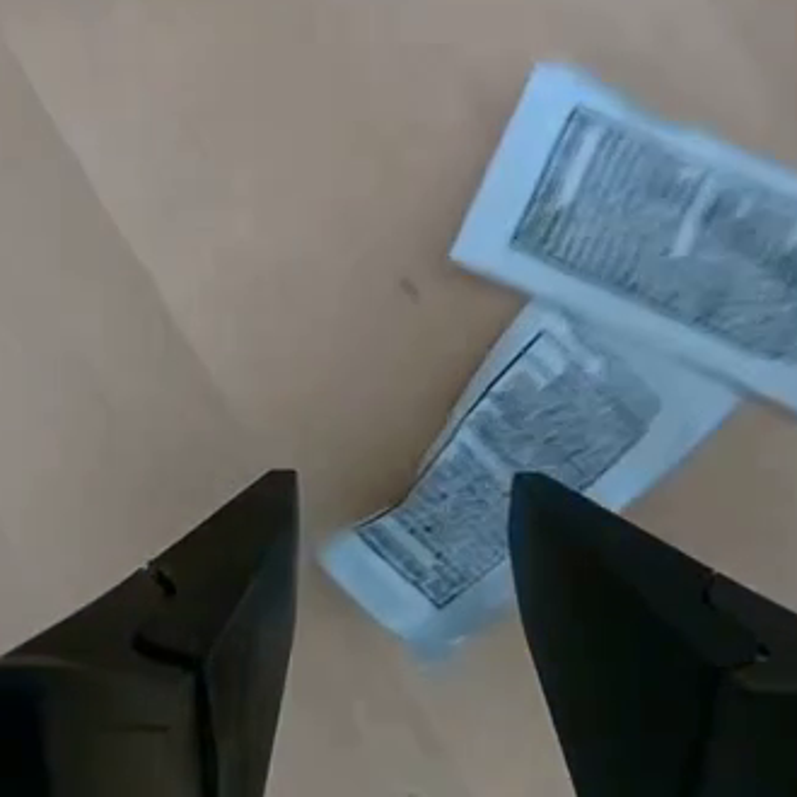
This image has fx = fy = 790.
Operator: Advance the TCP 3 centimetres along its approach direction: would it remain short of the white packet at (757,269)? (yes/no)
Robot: no
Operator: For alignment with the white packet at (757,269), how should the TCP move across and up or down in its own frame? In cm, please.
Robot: 5 right, 3 up
